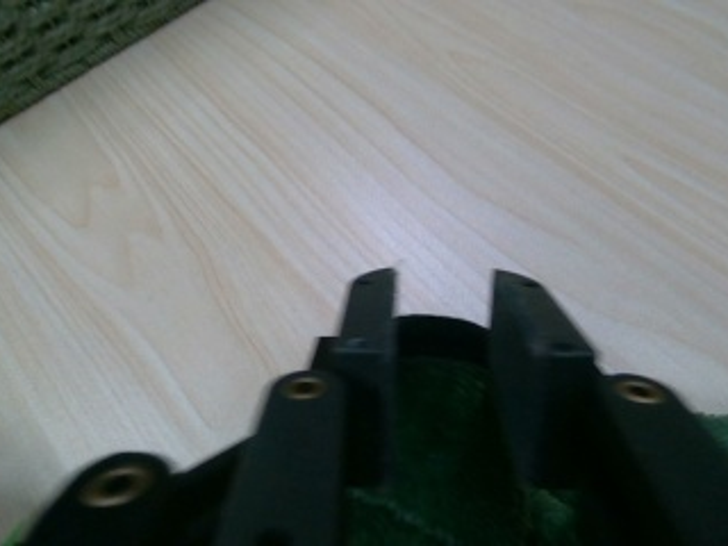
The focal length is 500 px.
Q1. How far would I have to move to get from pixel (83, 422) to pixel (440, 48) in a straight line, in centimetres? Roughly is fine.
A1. approx 23 cm

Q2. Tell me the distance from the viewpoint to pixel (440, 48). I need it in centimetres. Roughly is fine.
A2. 25 cm, roughly.

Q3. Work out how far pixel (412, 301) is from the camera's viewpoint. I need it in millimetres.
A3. Somewhere near 187 mm.

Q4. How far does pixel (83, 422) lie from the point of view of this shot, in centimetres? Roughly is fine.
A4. 18 cm.

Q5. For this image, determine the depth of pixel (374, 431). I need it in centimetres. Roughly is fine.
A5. Around 7 cm.

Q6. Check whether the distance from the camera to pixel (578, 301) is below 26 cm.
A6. yes

